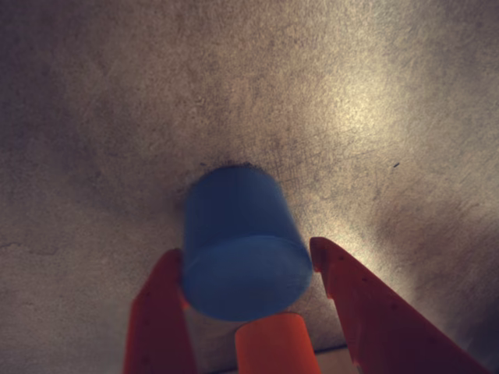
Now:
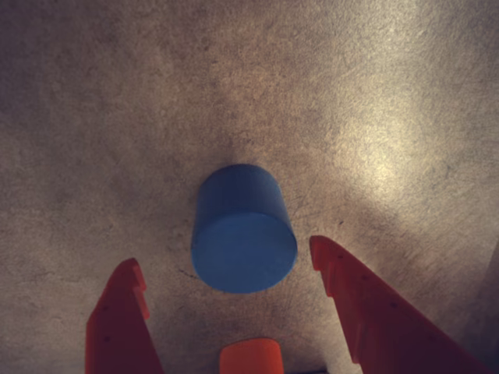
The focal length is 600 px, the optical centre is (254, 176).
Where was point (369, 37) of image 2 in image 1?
out of view
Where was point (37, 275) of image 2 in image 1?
out of view
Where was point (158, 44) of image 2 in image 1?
out of view
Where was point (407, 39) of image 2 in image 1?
out of view
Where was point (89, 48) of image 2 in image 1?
out of view
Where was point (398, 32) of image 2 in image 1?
out of view
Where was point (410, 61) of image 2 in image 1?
out of view
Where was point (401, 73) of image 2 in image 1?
out of view
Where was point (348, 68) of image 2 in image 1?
out of view
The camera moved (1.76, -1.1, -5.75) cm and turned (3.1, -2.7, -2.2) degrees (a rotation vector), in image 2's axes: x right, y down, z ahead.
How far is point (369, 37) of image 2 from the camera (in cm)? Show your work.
Same point in image 1: out of view, so can't triangulate
Depth ≈ 15.4 cm
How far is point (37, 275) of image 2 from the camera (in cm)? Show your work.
Same point in image 1: out of view, so can't triangulate
Depth ≈ 19.8 cm
